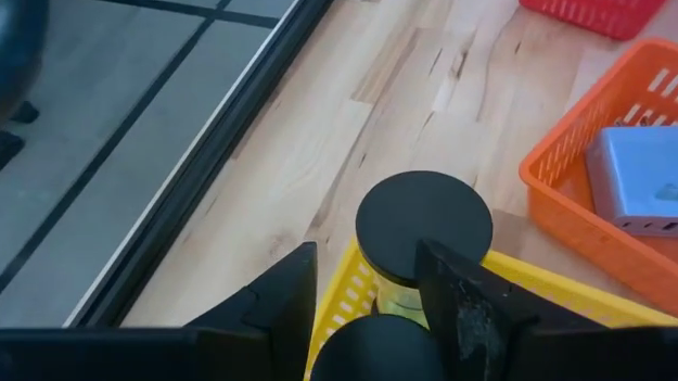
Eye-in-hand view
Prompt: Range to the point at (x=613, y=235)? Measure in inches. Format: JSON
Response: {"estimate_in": 6}

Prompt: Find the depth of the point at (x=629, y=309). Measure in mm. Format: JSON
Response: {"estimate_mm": 134}

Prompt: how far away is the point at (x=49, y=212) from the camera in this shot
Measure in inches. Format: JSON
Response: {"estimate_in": 63}

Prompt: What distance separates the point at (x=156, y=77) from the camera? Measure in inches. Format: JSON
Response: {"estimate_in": 73}

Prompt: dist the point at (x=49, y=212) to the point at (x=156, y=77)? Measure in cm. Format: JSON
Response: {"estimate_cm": 83}

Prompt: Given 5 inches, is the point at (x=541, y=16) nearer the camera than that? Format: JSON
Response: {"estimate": false}

